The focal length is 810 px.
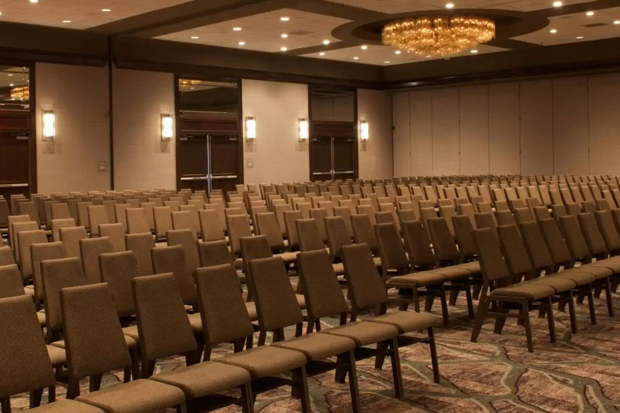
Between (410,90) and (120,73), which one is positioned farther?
(410,90)

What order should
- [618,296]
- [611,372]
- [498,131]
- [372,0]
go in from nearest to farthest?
[611,372] < [618,296] < [372,0] < [498,131]

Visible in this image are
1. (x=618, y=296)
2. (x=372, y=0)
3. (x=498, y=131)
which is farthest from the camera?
(x=498, y=131)

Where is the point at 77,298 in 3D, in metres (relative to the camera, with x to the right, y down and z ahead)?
(-1.17, 0.46, 4.04)

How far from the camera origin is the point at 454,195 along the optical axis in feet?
45.4

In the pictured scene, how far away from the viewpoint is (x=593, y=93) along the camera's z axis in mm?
22534

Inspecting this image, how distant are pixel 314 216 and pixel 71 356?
5.56 meters

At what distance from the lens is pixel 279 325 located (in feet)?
16.4

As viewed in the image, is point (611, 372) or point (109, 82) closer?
point (611, 372)

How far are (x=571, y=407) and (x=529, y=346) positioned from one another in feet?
4.73

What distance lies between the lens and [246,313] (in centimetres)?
477

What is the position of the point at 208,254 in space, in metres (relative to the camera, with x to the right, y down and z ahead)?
(-0.76, 0.36, 6.06)

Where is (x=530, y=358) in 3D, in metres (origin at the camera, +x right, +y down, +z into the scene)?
(1.62, 1.13, 6.10)

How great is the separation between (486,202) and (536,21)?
6139mm

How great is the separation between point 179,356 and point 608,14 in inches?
550

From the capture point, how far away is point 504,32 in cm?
1889

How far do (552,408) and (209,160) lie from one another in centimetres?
1634

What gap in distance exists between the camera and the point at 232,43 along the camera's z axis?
19.9 m

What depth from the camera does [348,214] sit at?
9.62 metres

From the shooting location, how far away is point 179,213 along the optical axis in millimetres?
9409

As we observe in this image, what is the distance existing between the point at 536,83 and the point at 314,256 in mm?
19517

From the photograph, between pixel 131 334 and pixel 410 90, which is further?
pixel 410 90

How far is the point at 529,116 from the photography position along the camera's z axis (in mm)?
23682
